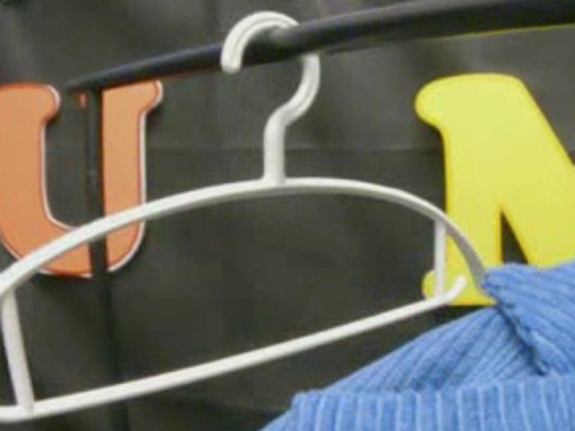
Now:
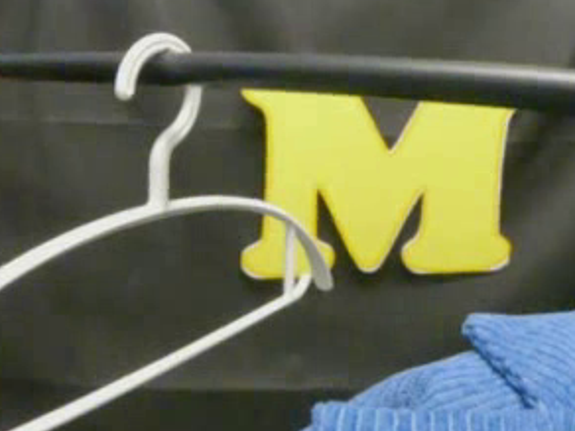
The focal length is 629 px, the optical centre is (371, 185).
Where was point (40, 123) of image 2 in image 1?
[221, 149]
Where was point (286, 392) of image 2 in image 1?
hidden
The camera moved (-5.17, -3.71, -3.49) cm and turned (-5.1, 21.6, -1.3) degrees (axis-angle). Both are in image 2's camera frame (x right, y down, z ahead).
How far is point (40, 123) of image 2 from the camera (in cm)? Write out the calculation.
Match in image 1: (221, 149)
Lens distortion: too large to triangulate
Estimated depth ≈ 60.2 cm
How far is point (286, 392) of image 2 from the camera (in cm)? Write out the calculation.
Match in image 1: hidden, so can't triangulate
Estimated depth ≈ 70.0 cm
